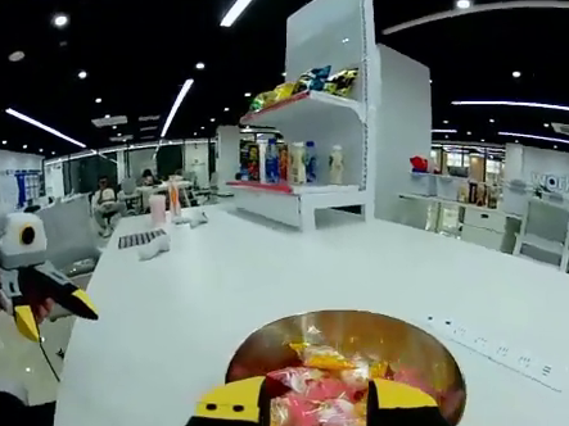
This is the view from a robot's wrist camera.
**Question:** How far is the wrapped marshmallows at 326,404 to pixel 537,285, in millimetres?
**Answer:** approx. 671 millimetres

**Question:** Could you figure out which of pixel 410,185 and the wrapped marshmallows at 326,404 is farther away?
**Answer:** pixel 410,185

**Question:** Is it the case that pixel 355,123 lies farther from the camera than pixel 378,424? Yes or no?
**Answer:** yes

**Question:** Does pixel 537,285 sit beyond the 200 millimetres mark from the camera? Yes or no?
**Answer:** yes

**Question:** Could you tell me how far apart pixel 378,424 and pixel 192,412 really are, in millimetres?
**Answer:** approx. 256 millimetres

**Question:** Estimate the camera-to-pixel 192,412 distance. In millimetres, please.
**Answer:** approx. 225 millimetres

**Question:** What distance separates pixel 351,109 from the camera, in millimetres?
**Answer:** approx. 1062 millimetres

